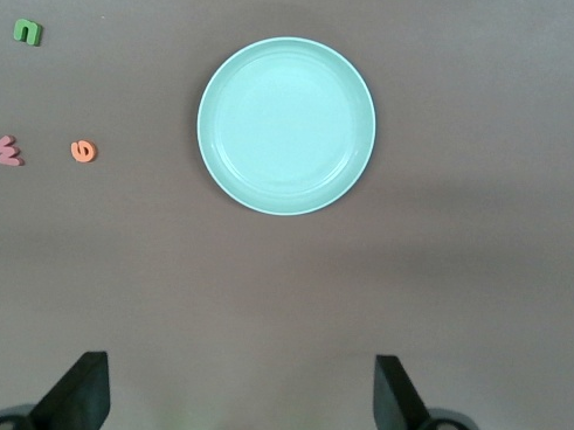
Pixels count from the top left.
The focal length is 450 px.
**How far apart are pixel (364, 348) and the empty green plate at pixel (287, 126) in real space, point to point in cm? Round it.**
Approx. 32 cm

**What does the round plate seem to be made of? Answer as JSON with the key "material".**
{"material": "plastic"}

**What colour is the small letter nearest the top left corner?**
Green

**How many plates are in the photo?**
One plate

